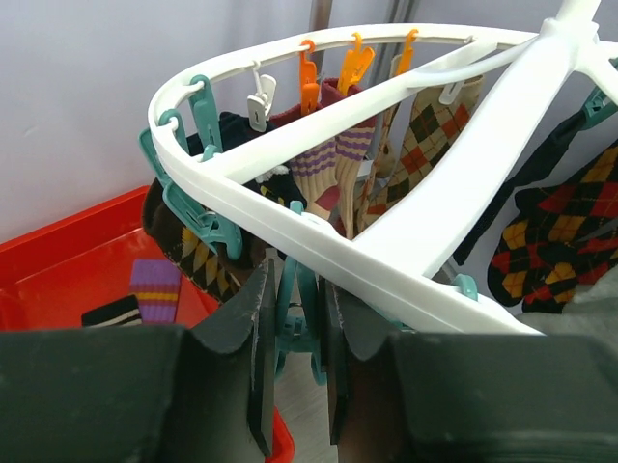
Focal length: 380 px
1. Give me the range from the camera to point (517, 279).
Around 501 millimeters
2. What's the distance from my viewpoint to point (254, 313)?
Around 94 millimeters
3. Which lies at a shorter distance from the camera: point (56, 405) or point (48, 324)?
Point (56, 405)
